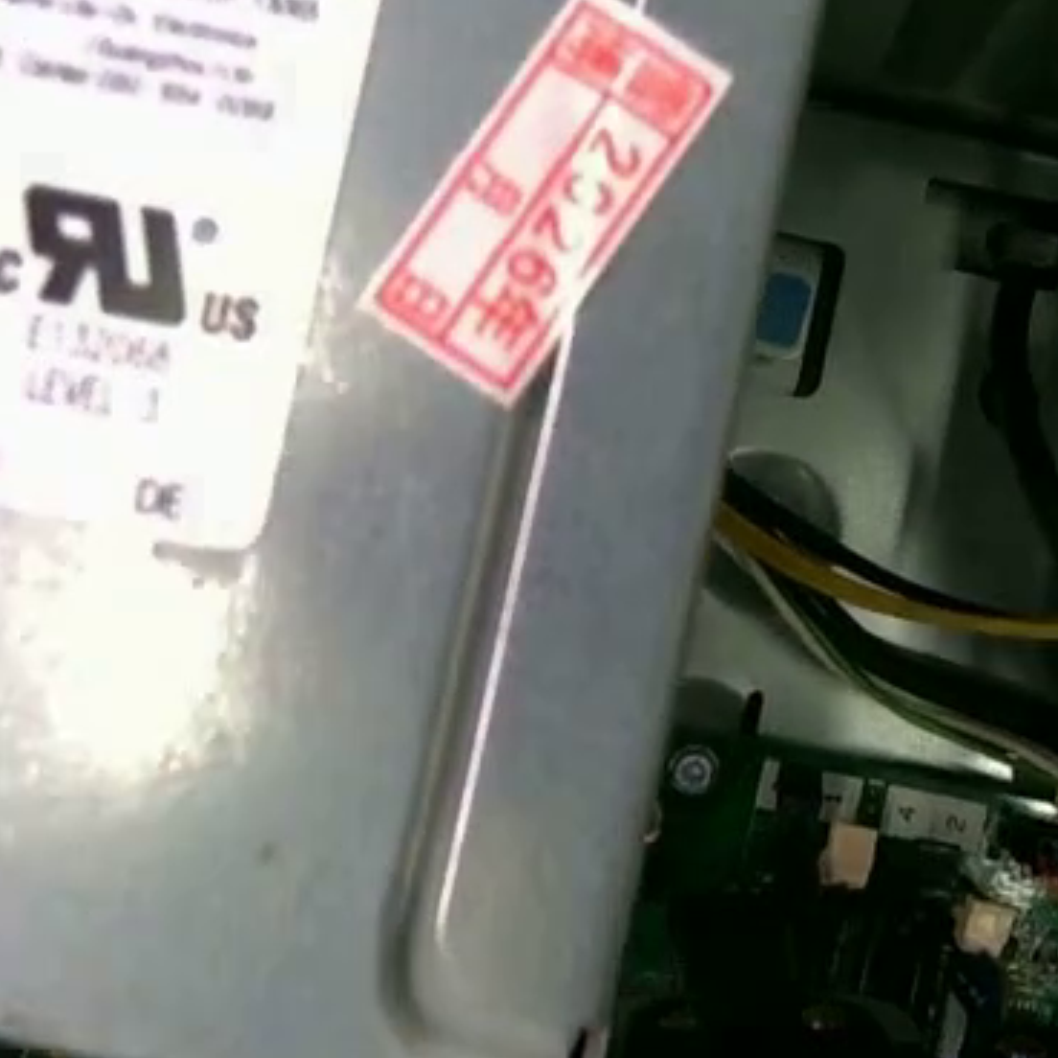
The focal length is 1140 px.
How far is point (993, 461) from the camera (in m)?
0.20
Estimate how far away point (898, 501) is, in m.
0.20
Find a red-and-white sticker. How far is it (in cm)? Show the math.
Pixel: (553, 188)
Endpoints: (431, 359), (659, 27)
Size in the image = sqrt((659 - 431)**2 + (359 - 27)**2) = 403 px
Real size ~ 1.5 cm
Depth = focal length * real size / size in the image = 1140 * 1.5 / 403 = 4.2 cm
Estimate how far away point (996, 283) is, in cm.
19.7
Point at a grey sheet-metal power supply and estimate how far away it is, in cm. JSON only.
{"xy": [553, 737], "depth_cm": 4.2}
